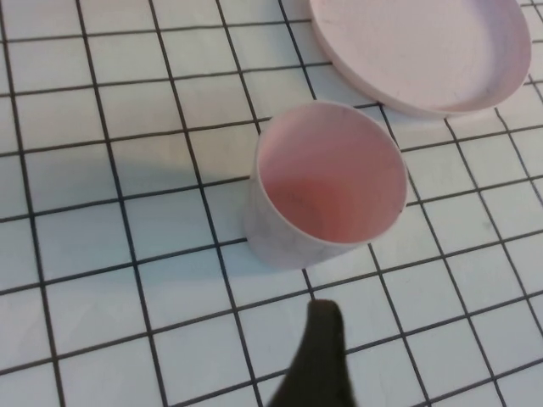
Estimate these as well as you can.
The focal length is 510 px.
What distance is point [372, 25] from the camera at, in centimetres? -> 42.4 cm.
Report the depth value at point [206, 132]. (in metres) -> 0.353 m.
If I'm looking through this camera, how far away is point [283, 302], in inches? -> 12.7 in.
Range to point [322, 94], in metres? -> 0.392 m.
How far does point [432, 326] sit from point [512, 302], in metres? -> 0.067 m.
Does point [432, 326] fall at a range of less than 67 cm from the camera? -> Yes.
